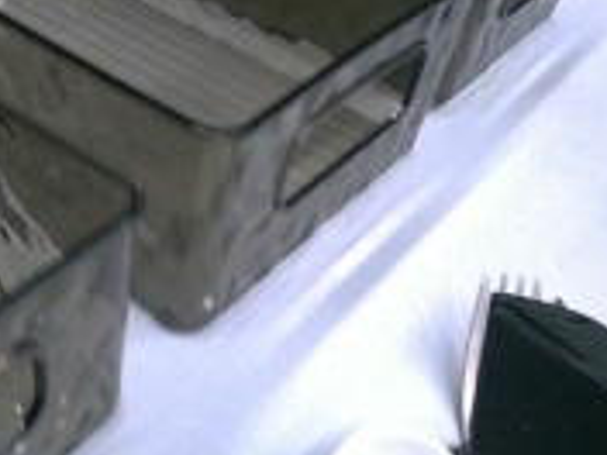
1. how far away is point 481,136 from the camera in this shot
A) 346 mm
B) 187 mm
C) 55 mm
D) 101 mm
A)
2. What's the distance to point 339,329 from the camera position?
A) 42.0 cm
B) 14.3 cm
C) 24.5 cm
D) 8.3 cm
C)
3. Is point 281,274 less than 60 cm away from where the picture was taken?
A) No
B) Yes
B)
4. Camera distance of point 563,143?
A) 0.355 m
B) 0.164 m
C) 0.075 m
A)
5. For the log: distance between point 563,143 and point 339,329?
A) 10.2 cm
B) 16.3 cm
B)
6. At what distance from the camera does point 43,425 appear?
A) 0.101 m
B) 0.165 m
B)
